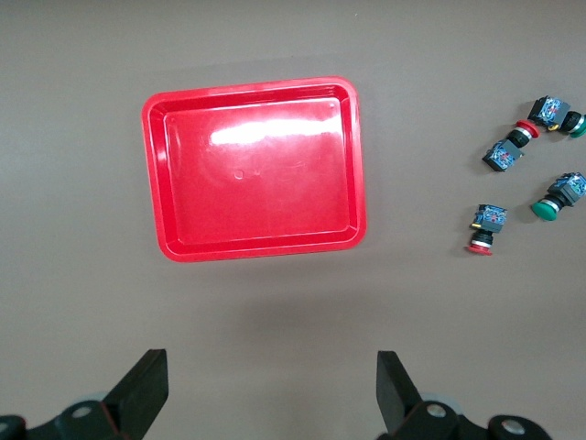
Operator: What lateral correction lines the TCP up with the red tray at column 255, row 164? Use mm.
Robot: Left by 56 millimetres.
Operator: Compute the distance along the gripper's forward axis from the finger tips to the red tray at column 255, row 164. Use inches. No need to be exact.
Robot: 16 inches.
